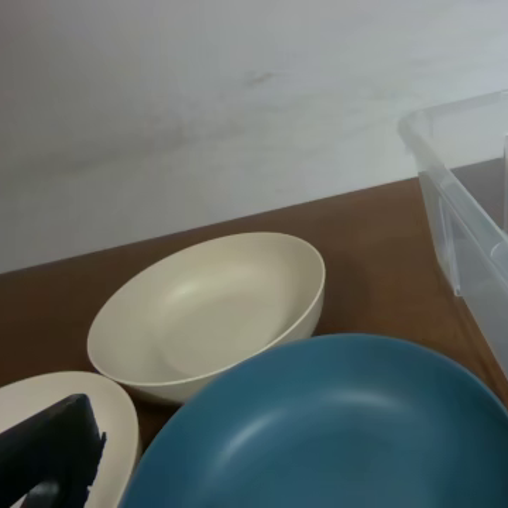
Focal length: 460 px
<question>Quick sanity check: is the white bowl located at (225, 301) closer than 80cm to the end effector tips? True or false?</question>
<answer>True.</answer>
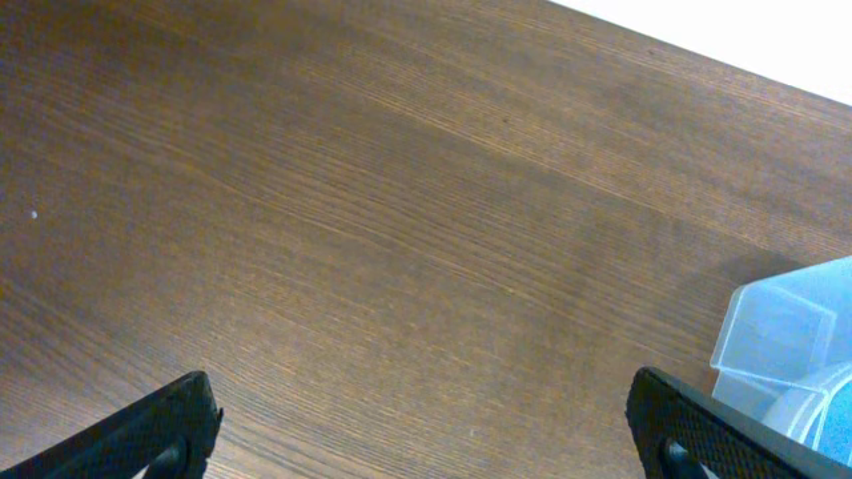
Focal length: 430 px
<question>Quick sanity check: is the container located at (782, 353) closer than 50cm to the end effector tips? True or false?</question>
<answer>True.</answer>
